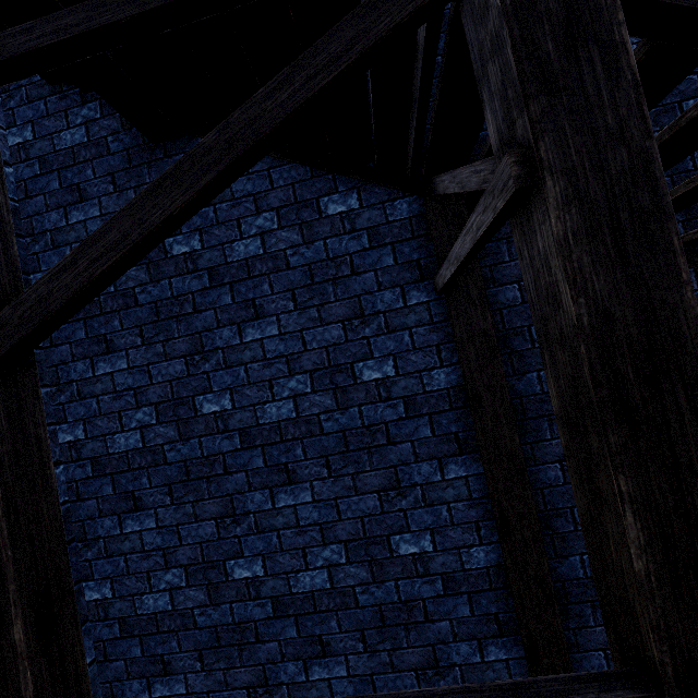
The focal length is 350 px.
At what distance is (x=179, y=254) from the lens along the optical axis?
3.25 metres

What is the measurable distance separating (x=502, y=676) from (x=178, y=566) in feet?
9.56

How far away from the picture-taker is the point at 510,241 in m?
2.91

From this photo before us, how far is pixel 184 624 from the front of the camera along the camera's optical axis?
10.4 feet

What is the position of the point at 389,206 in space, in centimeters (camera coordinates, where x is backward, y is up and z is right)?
(-304, 124, 36)

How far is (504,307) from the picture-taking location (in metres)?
2.91

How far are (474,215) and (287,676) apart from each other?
393 cm

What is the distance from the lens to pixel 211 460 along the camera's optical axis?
318 cm

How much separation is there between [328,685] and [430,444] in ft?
7.43

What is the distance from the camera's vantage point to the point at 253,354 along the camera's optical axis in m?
3.15

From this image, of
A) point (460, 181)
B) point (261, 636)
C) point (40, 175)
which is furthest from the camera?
point (40, 175)

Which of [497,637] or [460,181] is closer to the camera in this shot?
[460,181]

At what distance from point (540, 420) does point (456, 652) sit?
6.72ft

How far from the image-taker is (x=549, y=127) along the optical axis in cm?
104

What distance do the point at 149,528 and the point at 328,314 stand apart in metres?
2.58

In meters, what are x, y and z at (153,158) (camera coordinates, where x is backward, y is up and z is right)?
(-3.31, 1.80, -1.85)

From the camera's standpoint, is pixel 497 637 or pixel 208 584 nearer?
pixel 497 637

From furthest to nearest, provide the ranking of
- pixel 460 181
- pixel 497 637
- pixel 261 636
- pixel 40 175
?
pixel 40 175
pixel 261 636
pixel 497 637
pixel 460 181

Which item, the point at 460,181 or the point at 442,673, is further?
the point at 442,673

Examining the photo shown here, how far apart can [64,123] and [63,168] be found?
44 cm

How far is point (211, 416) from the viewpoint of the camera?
10.5 ft

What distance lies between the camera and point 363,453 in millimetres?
3016

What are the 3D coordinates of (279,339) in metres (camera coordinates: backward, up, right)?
(-3.12, 0.08, -0.62)
